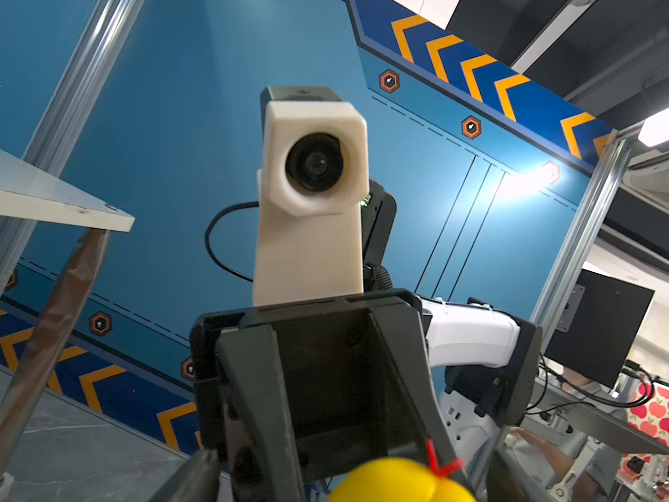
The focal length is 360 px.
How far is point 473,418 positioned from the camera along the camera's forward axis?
1.340 ft

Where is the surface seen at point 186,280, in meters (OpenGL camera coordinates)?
(-0.297, -0.058, -0.735)

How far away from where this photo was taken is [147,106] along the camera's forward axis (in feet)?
2.447

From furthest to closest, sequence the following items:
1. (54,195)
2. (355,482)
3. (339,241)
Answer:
(54,195) > (339,241) > (355,482)

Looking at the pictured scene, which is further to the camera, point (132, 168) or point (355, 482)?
point (132, 168)

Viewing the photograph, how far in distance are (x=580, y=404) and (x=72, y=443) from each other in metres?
1.038

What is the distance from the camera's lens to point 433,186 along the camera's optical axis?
0.745m

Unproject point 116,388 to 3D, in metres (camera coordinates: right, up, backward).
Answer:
(-0.432, -0.256, -0.723)

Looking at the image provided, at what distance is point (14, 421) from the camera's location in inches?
14.13

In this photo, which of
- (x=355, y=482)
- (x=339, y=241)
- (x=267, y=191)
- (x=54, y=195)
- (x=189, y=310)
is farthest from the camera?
(x=189, y=310)

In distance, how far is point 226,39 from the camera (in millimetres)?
753

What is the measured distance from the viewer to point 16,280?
2.397ft

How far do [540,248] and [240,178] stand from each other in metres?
0.646

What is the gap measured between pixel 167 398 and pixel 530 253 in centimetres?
80.1

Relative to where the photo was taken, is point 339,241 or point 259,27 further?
point 259,27

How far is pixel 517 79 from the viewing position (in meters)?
0.756

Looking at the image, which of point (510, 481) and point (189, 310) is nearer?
point (510, 481)

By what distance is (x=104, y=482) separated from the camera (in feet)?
1.684

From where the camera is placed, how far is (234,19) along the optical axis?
75.4 centimetres

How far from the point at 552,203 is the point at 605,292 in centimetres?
25.9

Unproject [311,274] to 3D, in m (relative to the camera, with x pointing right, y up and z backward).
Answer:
(-0.010, -0.009, -0.152)

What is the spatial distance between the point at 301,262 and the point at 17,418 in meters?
0.393

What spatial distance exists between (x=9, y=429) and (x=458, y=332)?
447 mm
